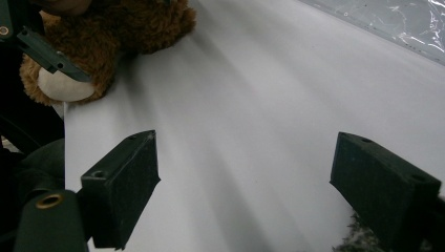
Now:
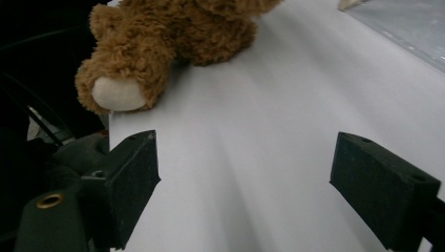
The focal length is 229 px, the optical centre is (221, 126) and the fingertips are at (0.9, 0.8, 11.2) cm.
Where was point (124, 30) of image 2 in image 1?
[61, 21]
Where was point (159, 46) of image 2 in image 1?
[99, 35]
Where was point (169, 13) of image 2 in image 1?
[105, 4]
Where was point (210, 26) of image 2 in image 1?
[147, 13]
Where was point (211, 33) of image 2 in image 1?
[149, 19]
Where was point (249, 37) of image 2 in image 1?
[189, 22]
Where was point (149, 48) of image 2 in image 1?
[89, 36]
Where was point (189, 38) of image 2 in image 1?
[129, 26]
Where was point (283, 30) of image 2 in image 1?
[220, 12]
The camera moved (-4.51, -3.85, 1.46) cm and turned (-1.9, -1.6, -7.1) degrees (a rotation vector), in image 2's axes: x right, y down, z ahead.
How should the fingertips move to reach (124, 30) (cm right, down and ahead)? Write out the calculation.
In image 1: (61, 21)
Lens distortion: small
With the camera's turn undone = (61, 21) rotated by (1.9, 1.6, 7.1) degrees = (82, -5)
Disparity in x = 82 − 124 = -42 px
Pixels from centre = 82 − 221 = -139 px
Depth = (focal length × move right − pixels from centre × move ahead) / disparity = (229 × (-4.51) − (-139) × 1.46) / (-42) = (-1032.79 − (-202.94)) / (-42) = -829.85 / (-42) = 19.8 cm
Right of the camera ≈ -8.5 cm
Down from the camera ≈ -8.3 cm
From the fingertips = (right, down, depth) − fingertips = (-8.5, -8.3, 19.8) − (0.9, 0.8, 11.2) = (-9.4, -9.1, 8.6) cm
Between the fingers? no
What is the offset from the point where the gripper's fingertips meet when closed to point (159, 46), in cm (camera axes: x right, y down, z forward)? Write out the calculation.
In image 1: (99, 35)
Lens distortion: small
With the camera's turn undone = (99, 35) rotated by (1.9, 1.6, 7.1) degrees = (118, 13)
Disparity in x = 118 − 159 = -41 px
Pixels from centre = 118 − 221 = -103 px
Depth = (focal length × move right − pixels from centre × move ahead) / disparity = (229 × (-4.51) − (-103) × 1.46) / (-41) = (-1032.79 − (-150.38)) / (-41) = -882.41 / (-41) = 21.5 cm
Right of the camera = (x − centre x) × depth / focal length = (159 − 221) × 21.5 / 229 = -5.8 cm
Down from the camera = (y − centre y) × depth / focal length = (46 − 126) × 21.5 / 229 = -7.5 cm
From the fingertips = (right, down, depth) − fingertips = (-5.8, -7.5, 21.5) − (0.9, 0.8, 11.2) = (-6.7, -8.3, 10.3) cm
Between the fingers? no
